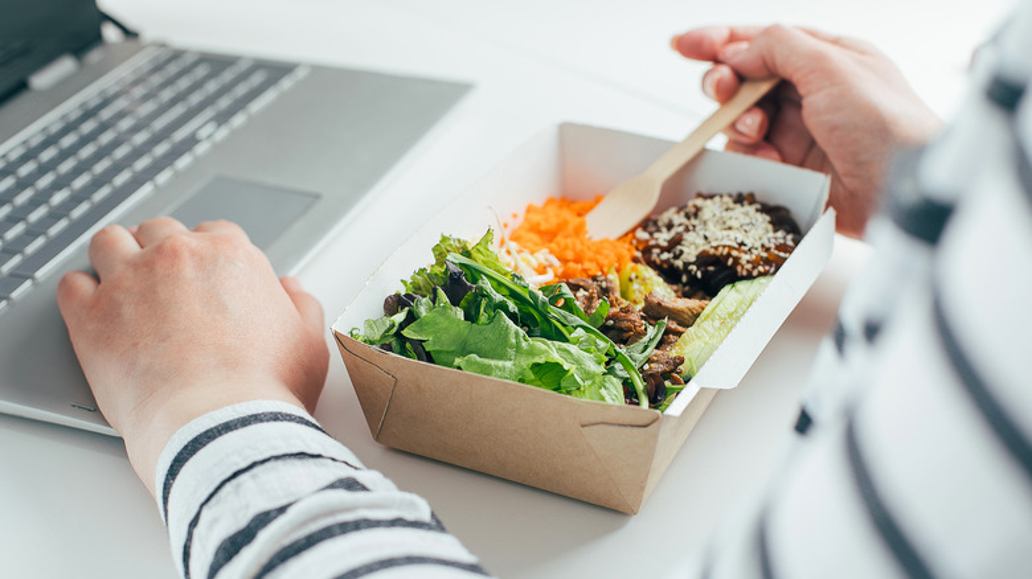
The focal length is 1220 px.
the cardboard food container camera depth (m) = 0.410
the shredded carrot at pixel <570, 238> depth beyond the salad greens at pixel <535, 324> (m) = 0.092
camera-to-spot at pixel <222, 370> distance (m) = 0.437
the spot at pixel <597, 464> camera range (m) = 0.418
